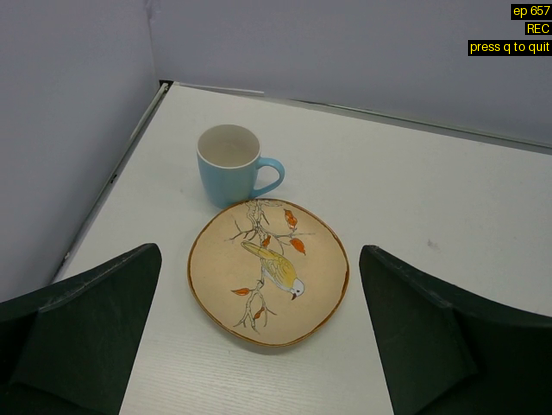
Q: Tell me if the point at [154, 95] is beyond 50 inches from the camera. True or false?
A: false
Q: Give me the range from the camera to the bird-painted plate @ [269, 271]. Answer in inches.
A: 16.9 inches
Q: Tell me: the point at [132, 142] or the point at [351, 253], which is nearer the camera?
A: the point at [351, 253]
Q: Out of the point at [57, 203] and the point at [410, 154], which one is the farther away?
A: the point at [410, 154]
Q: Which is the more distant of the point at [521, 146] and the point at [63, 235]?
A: the point at [521, 146]
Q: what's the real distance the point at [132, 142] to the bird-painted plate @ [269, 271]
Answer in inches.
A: 13.9 inches
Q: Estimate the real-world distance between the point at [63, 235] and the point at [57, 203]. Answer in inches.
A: 1.8 inches
